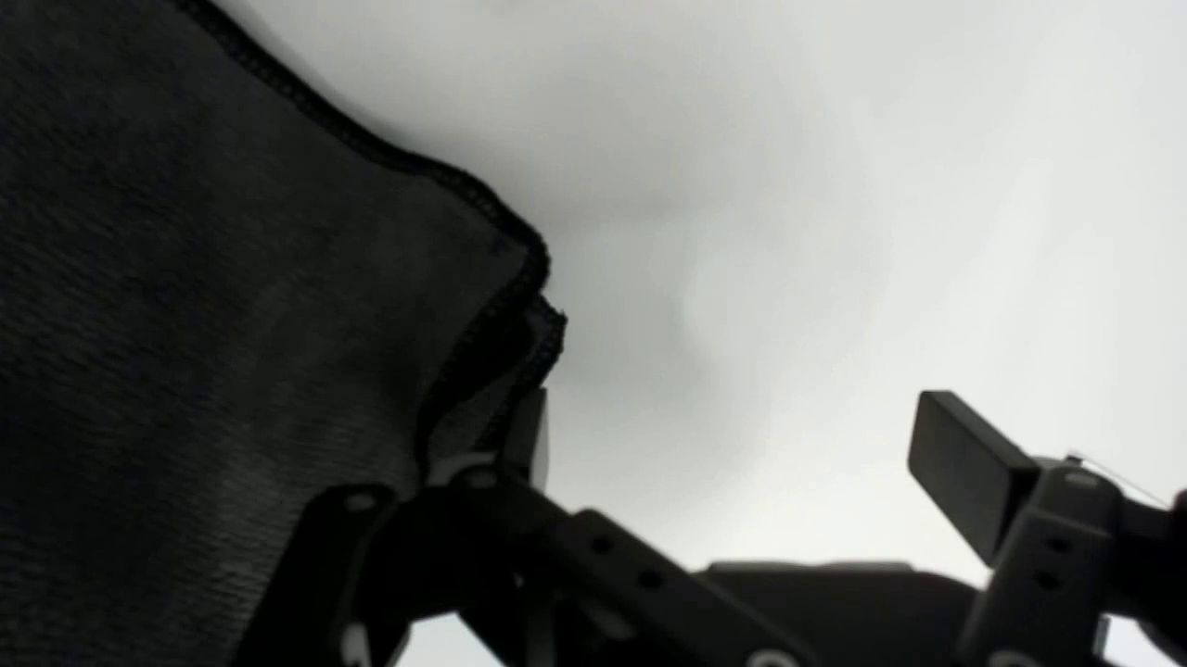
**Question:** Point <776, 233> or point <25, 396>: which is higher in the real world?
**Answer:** point <25, 396>

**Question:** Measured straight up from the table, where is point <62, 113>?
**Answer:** ~1.6cm

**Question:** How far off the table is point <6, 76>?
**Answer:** ~1.8cm

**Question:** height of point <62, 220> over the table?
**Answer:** ~1.8cm

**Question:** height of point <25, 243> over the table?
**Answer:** ~2.2cm

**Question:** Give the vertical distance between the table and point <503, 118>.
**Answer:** ~0.0cm

